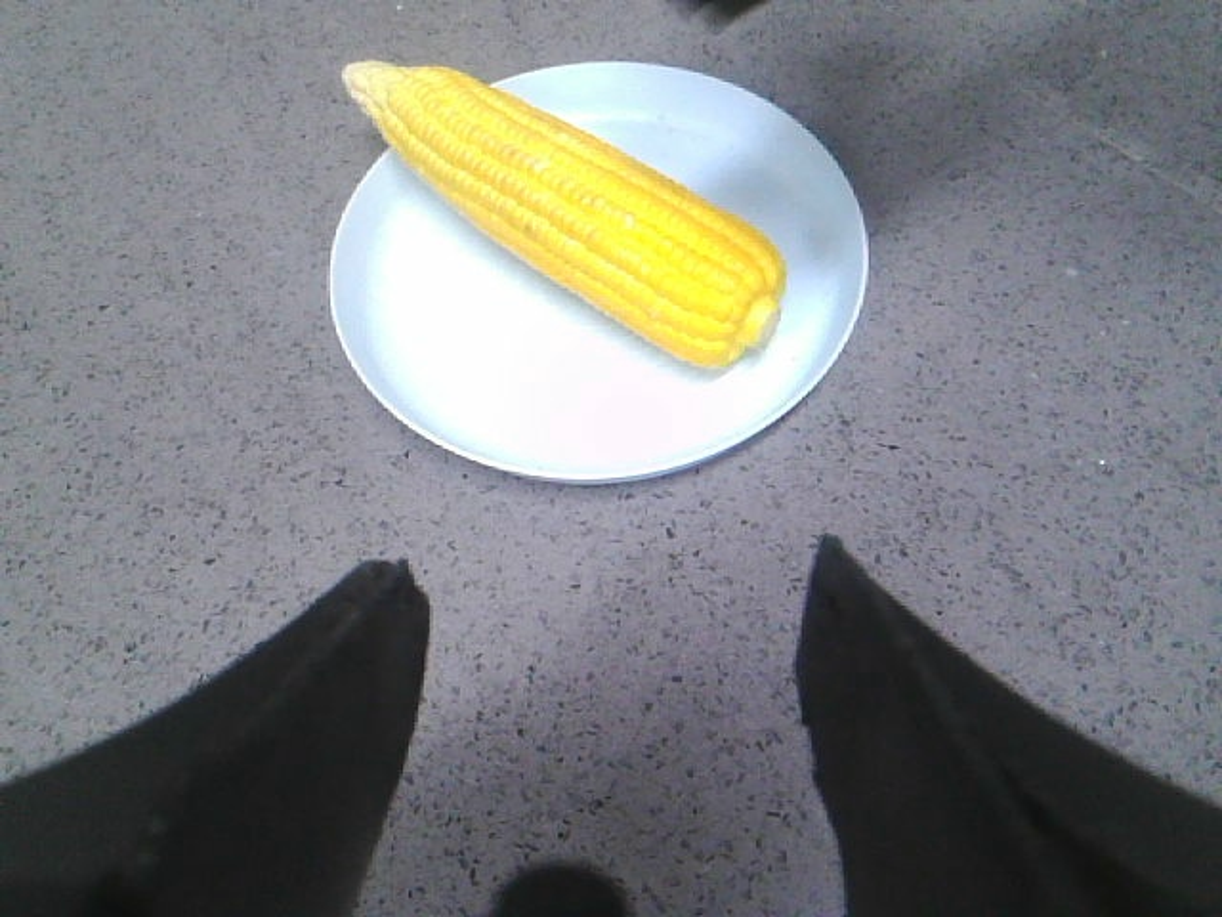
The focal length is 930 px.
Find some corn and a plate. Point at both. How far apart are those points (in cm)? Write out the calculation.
Corn: at (673, 266), depth ≈ 27.9 cm
Plate: at (510, 373), depth ≈ 31.6 cm
Difference in the image plane ≈ 6.1 cm
Depth difference = 31.6 - 27.9 = 3.7 cm
Distance = √(difference in the image plane² + depth difference²) = √(6.1² + 3.7²) = 7.1 cm
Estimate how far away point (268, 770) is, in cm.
8.1
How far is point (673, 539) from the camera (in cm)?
28.5
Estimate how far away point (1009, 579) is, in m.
0.27
